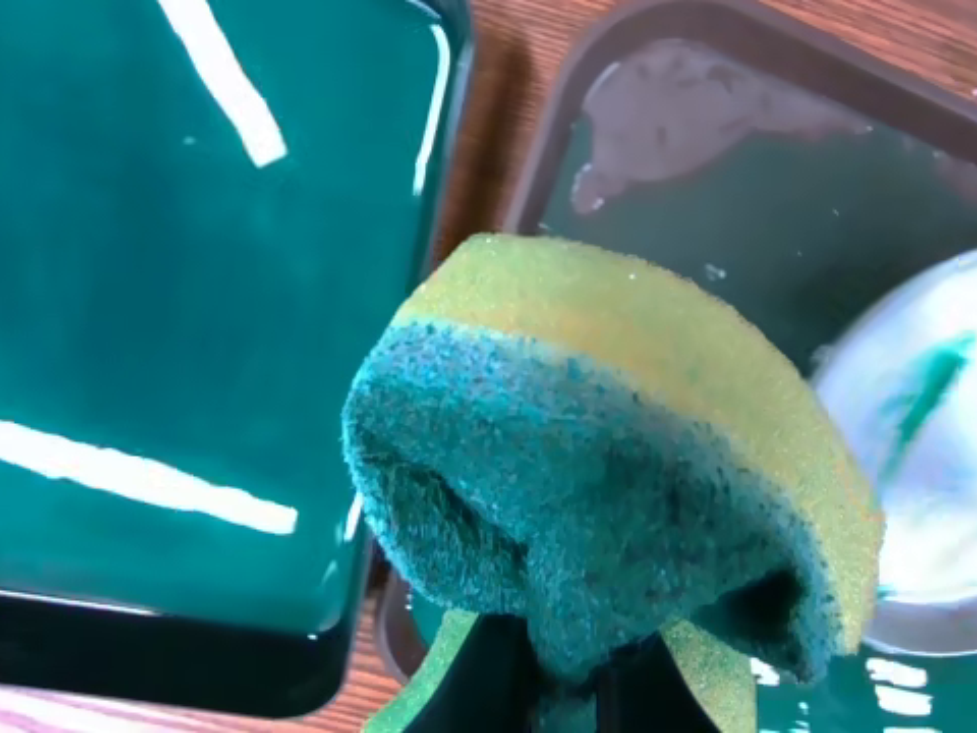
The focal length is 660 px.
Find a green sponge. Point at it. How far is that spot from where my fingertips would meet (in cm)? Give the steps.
Where the fingertips would meet: at (563, 602), depth ≈ 9.5 cm
Green sponge: at (611, 485), depth ≈ 6.9 cm
Forward = object depth − fingertip depth = 6.9 − 9.5 = -2.6 cm
Right of the fingertips ≈ 0.5 cm
Down from the fingertips ≈ -2.1 cm
Total distance = √(forward² + right² + down²) = √((-2.6)² + 0.5² + (-2.1)²) = 3.4 cm
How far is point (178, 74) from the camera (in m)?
0.213
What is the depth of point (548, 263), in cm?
7.8
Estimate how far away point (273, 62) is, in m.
0.215
